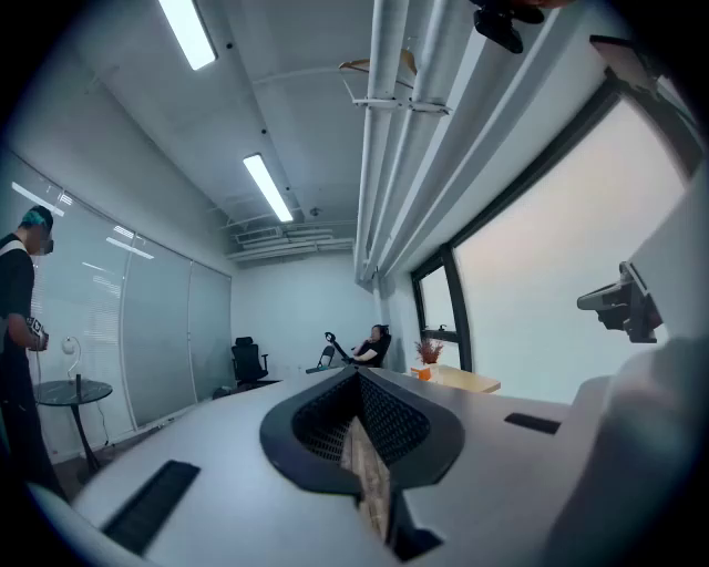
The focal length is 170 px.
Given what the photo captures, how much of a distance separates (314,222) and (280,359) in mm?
2820

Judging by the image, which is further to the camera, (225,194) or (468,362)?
(225,194)

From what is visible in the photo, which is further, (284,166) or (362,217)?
(284,166)

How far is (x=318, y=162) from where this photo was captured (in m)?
1.904

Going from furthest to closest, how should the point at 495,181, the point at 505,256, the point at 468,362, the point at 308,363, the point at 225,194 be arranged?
the point at 308,363, the point at 225,194, the point at 468,362, the point at 505,256, the point at 495,181

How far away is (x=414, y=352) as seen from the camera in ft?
7.142

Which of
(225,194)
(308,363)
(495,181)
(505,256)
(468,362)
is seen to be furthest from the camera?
(308,363)

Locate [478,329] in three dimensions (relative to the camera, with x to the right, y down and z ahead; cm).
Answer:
(105.4, 38.2, 122.2)

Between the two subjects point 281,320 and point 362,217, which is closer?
point 362,217

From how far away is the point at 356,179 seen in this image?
229.2 cm

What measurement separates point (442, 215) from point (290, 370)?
352.9 centimetres

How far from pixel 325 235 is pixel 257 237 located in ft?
4.401

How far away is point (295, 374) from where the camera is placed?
3.033 meters

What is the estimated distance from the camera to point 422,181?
98.2 cm

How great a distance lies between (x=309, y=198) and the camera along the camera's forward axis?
8.345 feet

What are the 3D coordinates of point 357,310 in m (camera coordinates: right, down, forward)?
(0.052, 0.521, 3.345)

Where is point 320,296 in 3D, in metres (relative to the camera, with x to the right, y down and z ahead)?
(-0.690, 0.233, 3.360)

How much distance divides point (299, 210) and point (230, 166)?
1424 millimetres

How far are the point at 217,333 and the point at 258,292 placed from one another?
115.8 cm

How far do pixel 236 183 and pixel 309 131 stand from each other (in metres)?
1.481

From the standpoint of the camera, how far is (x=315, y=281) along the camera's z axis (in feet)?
11.225

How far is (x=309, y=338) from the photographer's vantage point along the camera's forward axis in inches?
125.01

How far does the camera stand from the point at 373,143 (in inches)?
26.55
